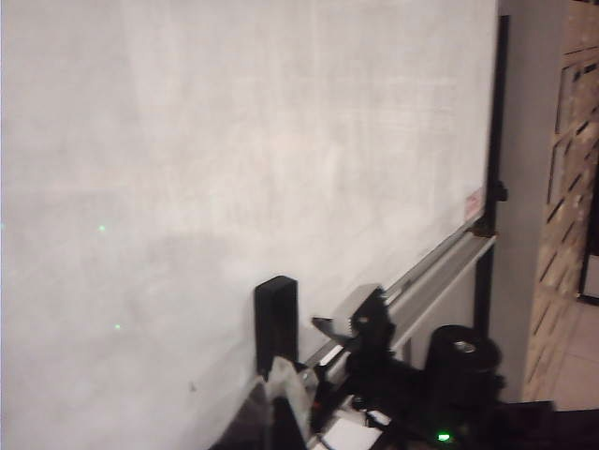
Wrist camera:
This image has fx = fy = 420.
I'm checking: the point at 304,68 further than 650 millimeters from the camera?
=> nope
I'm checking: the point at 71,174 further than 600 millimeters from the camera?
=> nope
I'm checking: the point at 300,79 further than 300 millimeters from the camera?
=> yep
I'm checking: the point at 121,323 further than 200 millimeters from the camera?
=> yep
